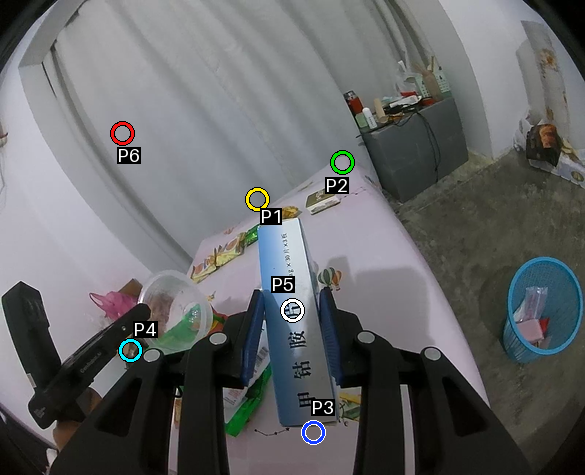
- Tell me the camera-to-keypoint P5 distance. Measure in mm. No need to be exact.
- Its depth is about 116 millimeters.
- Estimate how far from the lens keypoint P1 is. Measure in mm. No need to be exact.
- 1108 millimeters.
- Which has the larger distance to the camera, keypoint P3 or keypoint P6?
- Keypoint P6, it's more distant.
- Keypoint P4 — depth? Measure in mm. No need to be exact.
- Keypoint P4 sits about 945 millimeters away.
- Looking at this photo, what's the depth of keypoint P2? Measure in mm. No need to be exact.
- 658 millimeters from the camera.
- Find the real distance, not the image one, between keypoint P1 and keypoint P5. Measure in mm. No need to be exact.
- Approximately 1034 millimeters.
